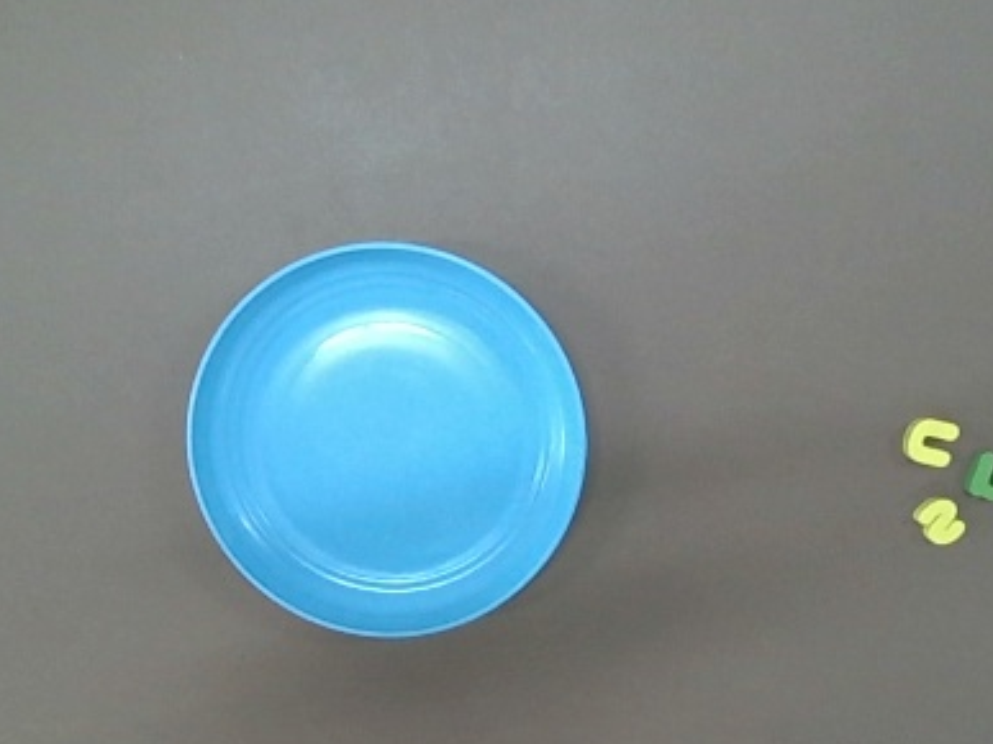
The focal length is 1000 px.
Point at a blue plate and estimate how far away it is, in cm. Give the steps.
Location: (391, 424)
Endpoints: (188, 439), (583, 439)
Size in the image = 583 − 188 = 395 px
True size ≈ 19.6 cm
Distance from the camera = focal length × true size ÷ size in the image = 1000 × 19.6 ÷ 395 = 49.6 cm
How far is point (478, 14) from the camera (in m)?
0.472
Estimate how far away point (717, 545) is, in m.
0.528
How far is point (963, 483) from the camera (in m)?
0.520
